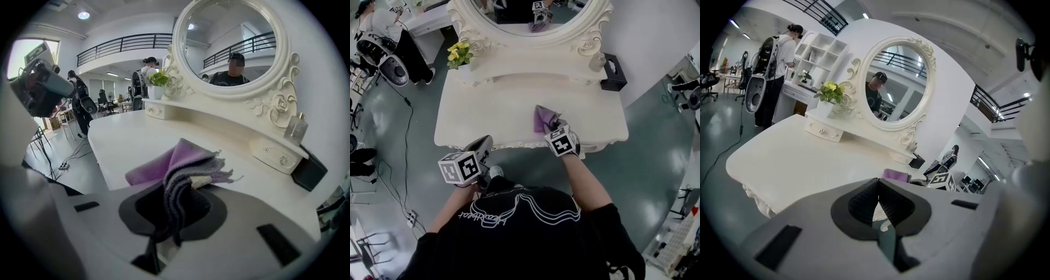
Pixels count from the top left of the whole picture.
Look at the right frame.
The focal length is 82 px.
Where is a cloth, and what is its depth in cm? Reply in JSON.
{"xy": [896, 175], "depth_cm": 31.2}
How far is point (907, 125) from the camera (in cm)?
58.0
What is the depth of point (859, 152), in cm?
42.7
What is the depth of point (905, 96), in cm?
280.2
